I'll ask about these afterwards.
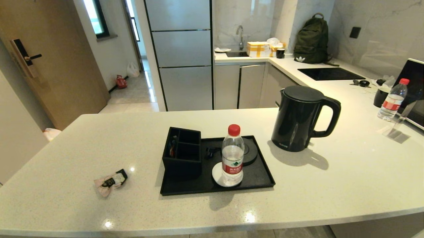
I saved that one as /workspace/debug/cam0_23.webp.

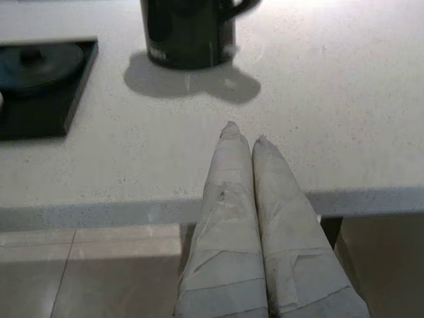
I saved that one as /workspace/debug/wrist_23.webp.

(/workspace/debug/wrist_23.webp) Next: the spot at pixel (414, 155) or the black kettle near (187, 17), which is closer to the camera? the spot at pixel (414, 155)
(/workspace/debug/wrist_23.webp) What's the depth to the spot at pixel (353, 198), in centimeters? 33cm
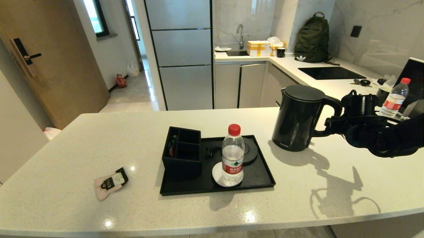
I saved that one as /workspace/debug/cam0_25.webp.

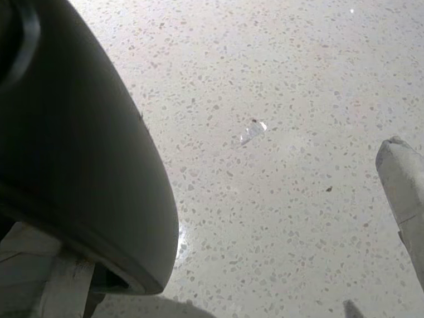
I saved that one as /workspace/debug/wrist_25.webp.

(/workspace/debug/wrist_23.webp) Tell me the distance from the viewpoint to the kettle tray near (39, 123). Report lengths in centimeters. 43cm
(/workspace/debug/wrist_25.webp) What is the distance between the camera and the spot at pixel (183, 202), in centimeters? 24cm
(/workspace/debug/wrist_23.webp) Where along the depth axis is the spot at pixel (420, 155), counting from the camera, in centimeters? 36cm
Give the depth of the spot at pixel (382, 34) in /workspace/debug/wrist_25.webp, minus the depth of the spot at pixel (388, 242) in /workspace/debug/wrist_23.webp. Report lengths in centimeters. -60cm
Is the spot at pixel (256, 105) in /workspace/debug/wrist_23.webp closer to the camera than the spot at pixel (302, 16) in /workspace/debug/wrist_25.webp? nope
